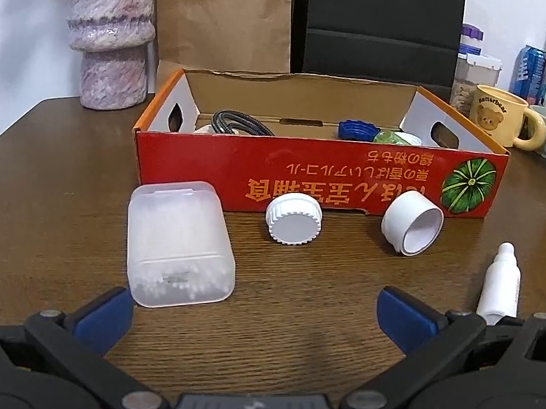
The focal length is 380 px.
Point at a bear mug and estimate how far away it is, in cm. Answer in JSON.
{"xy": [505, 115], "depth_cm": 49.2}
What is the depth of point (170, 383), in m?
0.177
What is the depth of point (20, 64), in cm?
57.5
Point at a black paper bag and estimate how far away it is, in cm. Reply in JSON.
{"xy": [381, 7], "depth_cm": 48.5}
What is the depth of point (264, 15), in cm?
52.0
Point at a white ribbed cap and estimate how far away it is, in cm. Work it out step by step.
Pixel: (293, 217)
Edge pixels: (265, 219), (322, 219)
Apparent size = 322 - 265 = 57 px
Actual size: about 4.0 cm
Depth = focal length * actual size / apparent size = 380 * 4.0 / 57 = 26.7 cm
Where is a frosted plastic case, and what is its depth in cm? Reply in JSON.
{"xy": [179, 246], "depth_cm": 21.9}
